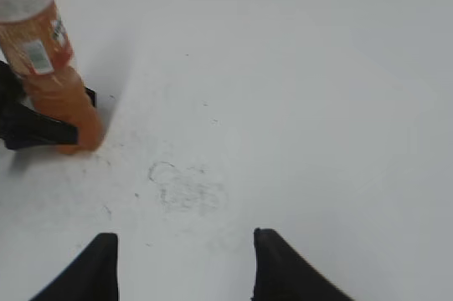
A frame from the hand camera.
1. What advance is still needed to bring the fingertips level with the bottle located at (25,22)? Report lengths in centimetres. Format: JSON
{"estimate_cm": 25.9}
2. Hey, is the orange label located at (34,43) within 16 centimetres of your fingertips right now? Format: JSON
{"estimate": false}
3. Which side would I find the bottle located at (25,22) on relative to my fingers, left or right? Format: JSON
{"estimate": "left"}
